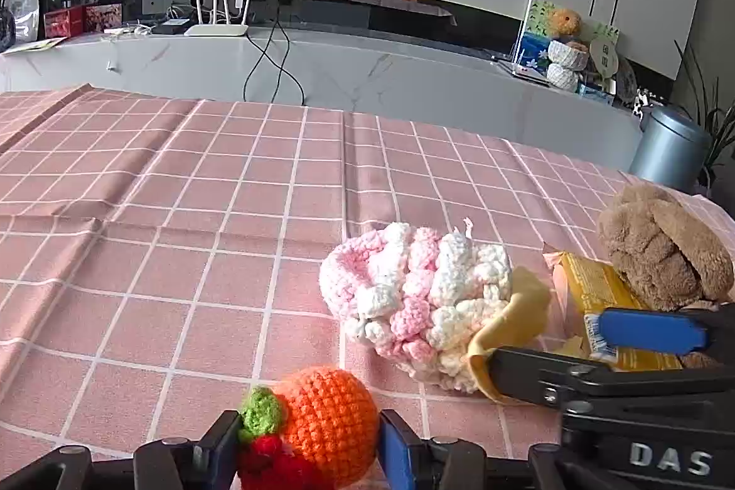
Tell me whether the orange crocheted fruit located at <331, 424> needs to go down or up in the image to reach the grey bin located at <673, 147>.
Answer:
up
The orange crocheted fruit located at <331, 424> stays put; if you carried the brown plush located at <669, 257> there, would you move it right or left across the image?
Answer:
left
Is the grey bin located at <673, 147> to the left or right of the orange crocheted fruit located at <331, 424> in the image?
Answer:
right
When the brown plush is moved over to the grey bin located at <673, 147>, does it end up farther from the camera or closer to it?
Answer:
farther
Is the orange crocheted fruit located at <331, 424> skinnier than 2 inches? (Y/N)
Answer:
Y
